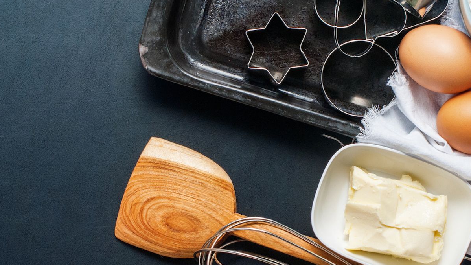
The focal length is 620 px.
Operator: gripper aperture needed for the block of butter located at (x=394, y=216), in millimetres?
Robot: Around 70 millimetres.
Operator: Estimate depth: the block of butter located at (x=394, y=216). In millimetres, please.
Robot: Around 416 millimetres.
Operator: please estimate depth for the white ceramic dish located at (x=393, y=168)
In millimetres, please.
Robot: Around 440 millimetres.
